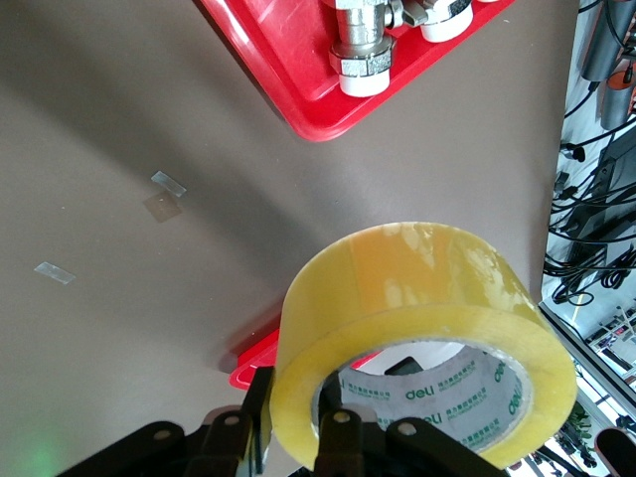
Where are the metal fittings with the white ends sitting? They're in the red tray at the top of the view.
Depth of the tape at pixel (427, 338) from the viewer in m? Digits only. 0.120
How far away does the spot at (111, 162) sit from the point where this was shot in m? Digits only. 0.295
Is the spot at (18, 74) nearer to the camera than the spot at (148, 186), or the other way round? spot at (18, 74)
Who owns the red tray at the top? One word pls Unknown
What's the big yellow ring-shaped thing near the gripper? It's a roll of yellowish packing tape.
Depth estimate for the spot at (599, 369), please. Answer in m. Digits only. 1.024
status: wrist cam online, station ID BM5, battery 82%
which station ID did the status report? The station ID is BM5.
